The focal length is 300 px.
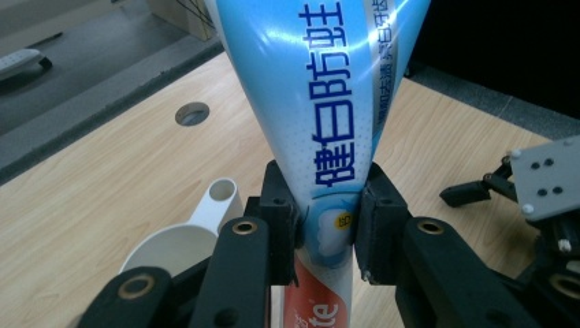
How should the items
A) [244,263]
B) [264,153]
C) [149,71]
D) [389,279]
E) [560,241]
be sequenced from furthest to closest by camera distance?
[149,71] > [264,153] > [560,241] > [389,279] > [244,263]

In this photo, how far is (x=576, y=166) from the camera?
18.0 centimetres

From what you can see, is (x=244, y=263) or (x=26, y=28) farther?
(x=26, y=28)

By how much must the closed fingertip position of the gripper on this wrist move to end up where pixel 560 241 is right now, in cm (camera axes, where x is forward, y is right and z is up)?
(8.2, 16.9, -4.4)

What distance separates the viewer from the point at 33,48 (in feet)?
5.773

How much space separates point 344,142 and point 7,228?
0.421 m

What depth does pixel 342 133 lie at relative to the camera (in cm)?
7.8

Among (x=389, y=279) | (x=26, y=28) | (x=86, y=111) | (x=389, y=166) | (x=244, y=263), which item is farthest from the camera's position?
(x=86, y=111)

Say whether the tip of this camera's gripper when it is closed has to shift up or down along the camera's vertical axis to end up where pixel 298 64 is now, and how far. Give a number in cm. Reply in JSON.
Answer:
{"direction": "up", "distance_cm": 3.1}

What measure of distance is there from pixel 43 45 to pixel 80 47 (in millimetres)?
253

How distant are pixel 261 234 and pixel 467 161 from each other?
13.58 inches

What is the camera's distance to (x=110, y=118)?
135.8 centimetres

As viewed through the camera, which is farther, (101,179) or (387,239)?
(101,179)

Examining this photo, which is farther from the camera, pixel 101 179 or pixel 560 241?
pixel 101 179

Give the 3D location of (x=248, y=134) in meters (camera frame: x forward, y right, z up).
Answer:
(0.390, -0.055, 0.039)

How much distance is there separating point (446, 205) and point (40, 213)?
0.452 meters

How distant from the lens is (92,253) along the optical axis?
304 millimetres

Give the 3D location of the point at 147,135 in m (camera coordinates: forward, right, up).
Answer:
(0.402, -0.195, 0.038)

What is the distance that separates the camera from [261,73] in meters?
0.073

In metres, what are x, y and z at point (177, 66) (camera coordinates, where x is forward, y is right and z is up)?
(1.567, -0.599, 0.519)

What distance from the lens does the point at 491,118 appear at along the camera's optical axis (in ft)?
1.235

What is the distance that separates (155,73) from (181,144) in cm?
136.4

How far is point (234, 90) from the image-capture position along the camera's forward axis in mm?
447

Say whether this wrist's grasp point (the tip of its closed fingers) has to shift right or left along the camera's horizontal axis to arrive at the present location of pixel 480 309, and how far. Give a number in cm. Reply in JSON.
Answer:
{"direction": "right", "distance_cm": 2.2}

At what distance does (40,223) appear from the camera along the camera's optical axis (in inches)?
13.00

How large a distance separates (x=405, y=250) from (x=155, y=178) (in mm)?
344

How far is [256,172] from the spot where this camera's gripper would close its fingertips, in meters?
0.243
